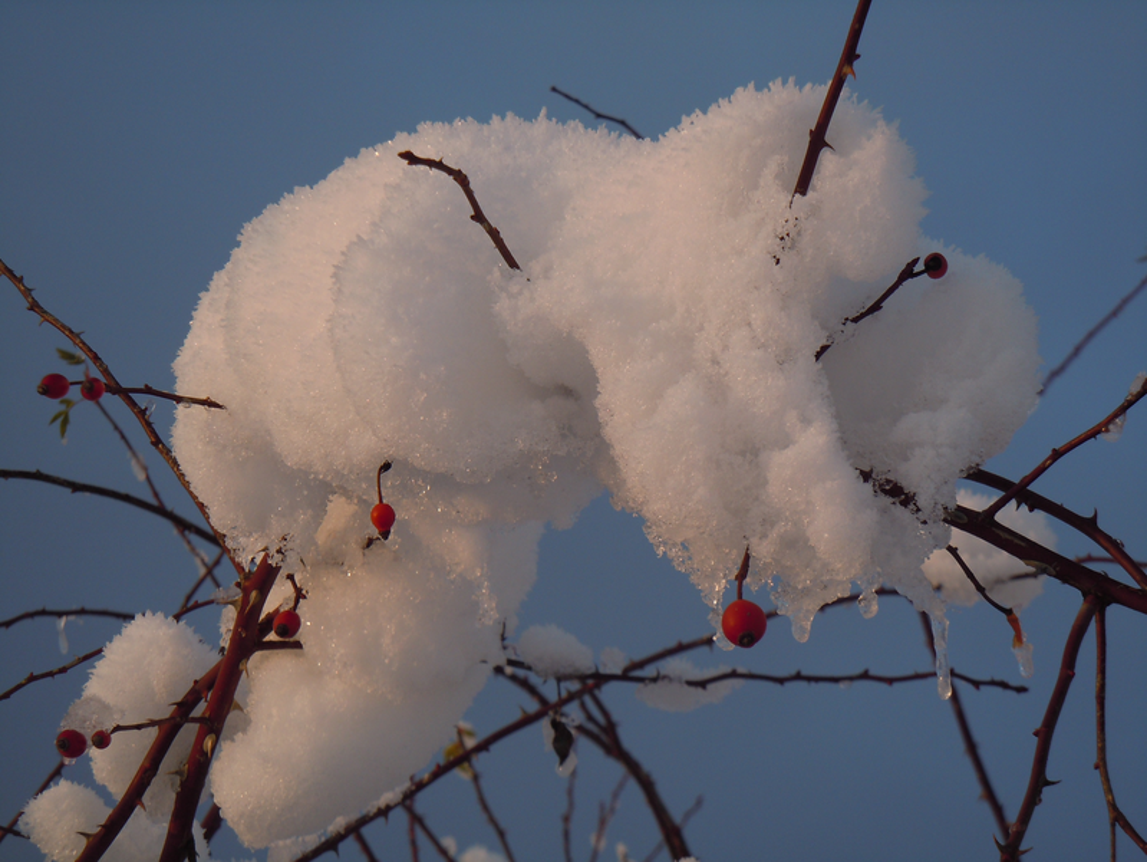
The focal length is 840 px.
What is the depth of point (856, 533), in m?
0.18
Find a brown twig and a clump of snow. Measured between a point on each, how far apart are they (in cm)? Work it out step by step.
Brown twig: at (1048, 730), depth ~ 23.6 cm
Clump of snow: at (564, 407), depth ~ 22.7 cm
Gap across the image ~ 16.3 cm
Depth gap = 23.6 - 22.7 = 0.9 cm
Total distance = sqrt(gap across the image**2 + depth gap**2) = sqrt(16.3**2 + 0.9**2) = 16.3 cm
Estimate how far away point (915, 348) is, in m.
0.22
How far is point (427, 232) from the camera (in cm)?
22.5
